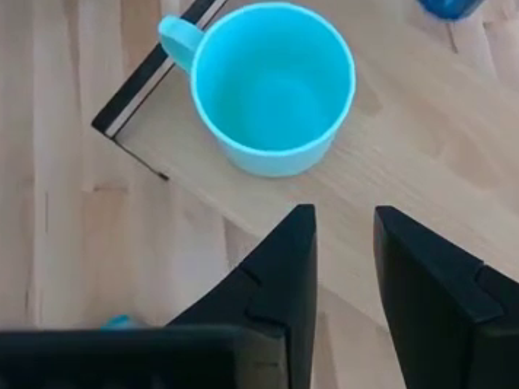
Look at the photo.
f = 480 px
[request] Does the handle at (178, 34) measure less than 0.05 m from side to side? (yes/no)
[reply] Yes
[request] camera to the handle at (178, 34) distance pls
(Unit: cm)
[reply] ~26.4 cm
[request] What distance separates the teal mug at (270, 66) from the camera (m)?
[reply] ~0.314 m
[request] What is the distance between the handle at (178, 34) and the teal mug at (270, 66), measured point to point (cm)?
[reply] ~6.9 cm
